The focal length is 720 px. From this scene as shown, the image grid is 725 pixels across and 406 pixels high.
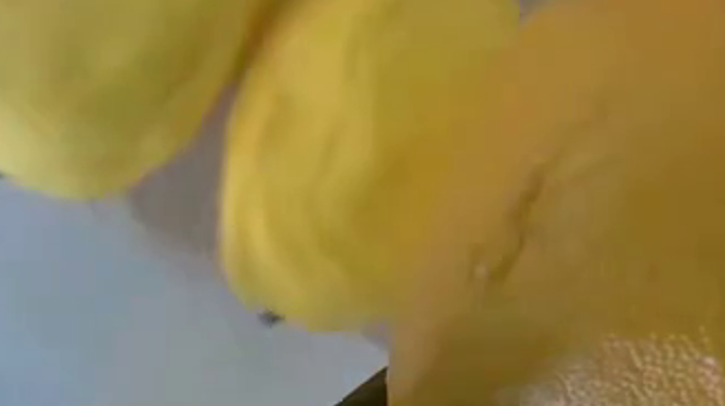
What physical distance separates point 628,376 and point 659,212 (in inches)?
0.63

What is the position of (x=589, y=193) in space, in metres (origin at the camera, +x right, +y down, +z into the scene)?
(0.021, -0.001, 0.066)

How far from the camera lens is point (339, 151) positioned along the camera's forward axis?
9.9cm

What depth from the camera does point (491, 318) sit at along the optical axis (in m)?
0.070

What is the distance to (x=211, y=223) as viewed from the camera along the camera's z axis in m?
0.152

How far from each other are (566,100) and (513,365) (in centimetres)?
2.7

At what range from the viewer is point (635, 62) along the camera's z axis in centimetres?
6.9

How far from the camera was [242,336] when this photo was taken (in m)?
0.157

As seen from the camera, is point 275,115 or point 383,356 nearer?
point 275,115

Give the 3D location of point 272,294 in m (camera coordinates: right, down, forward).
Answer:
(-0.013, 0.013, 0.107)

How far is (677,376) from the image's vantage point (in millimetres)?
63

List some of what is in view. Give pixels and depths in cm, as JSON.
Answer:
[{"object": "orange-yellow lemon", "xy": [648, 250], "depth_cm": 6.3}]

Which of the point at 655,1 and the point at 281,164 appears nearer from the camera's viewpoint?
the point at 655,1

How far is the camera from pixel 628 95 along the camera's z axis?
0.221 ft

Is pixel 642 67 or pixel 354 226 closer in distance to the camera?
pixel 642 67

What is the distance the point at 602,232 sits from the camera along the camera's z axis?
6.5 centimetres

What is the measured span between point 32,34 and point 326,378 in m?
0.088
